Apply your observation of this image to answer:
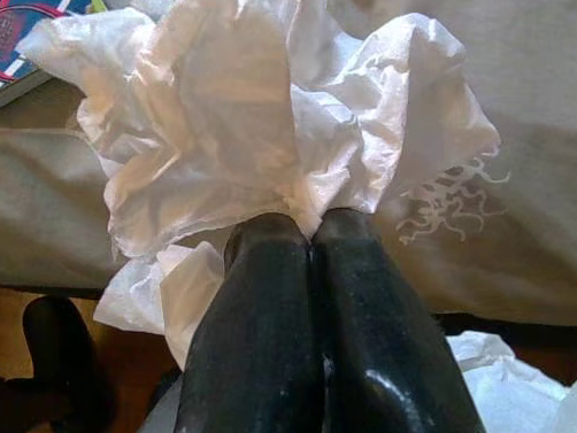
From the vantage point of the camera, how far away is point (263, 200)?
0.321ft

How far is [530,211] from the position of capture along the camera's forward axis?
245 mm

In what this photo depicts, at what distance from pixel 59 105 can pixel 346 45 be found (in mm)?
181

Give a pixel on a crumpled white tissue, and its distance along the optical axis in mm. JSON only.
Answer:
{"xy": [255, 115], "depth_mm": 89}

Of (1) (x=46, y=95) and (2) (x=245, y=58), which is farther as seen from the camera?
(1) (x=46, y=95)

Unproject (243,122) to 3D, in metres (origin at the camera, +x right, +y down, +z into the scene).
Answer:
(-0.009, -0.019, 0.091)

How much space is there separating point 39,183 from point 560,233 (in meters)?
0.285

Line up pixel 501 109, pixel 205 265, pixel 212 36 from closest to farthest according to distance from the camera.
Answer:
1. pixel 212 36
2. pixel 205 265
3. pixel 501 109

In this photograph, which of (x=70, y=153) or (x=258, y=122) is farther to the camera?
(x=70, y=153)

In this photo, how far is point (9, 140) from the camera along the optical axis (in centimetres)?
24.1

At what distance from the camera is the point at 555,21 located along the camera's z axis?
0.230 metres

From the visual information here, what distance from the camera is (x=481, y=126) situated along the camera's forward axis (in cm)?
12.3

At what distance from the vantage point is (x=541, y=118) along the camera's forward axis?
0.758 feet

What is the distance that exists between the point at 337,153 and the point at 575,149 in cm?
19.7

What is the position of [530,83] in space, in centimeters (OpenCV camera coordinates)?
(12.4, -6.8, 23.0)

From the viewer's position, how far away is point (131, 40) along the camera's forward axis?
0.305 ft

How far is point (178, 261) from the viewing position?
11.5 centimetres
